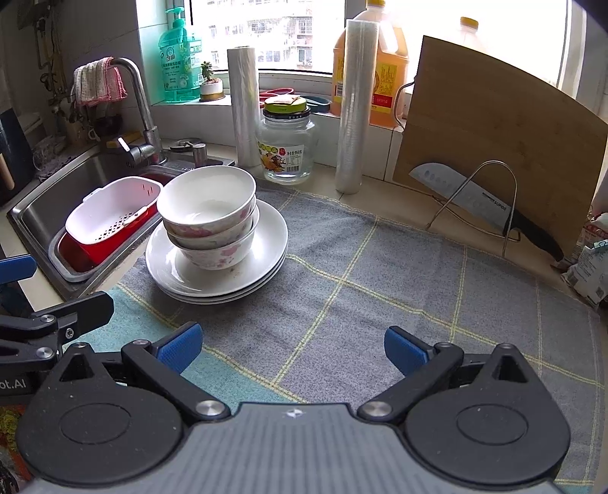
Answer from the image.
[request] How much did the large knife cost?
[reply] The photo doesn't show what the knife cost, so I can't tell.
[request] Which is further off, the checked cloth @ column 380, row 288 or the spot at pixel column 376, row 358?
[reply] I think the checked cloth @ column 380, row 288.
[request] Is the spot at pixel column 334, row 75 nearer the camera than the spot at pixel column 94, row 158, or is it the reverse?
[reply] That would be the spot at pixel column 334, row 75.
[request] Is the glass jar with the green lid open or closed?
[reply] closed, with its lid on
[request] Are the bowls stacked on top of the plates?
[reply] Yes, the bowls are stacked on top of the white plates.
